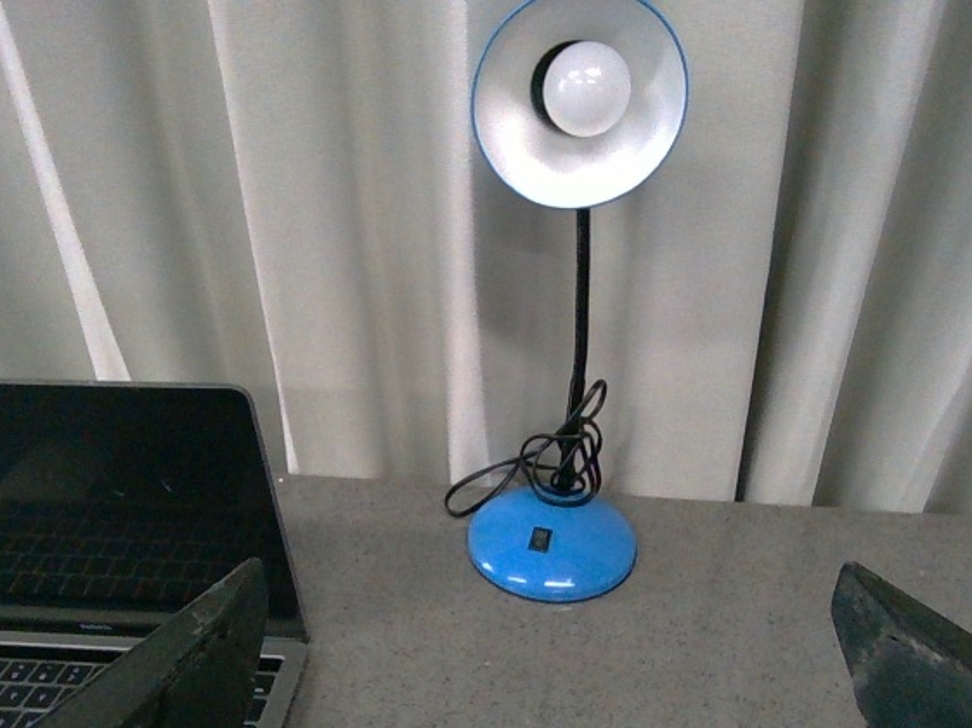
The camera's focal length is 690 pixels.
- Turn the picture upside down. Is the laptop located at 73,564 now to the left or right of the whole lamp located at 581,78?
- Right.
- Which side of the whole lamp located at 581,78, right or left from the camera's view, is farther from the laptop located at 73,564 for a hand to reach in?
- Right.
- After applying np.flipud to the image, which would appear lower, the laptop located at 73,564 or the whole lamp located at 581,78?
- The whole lamp.
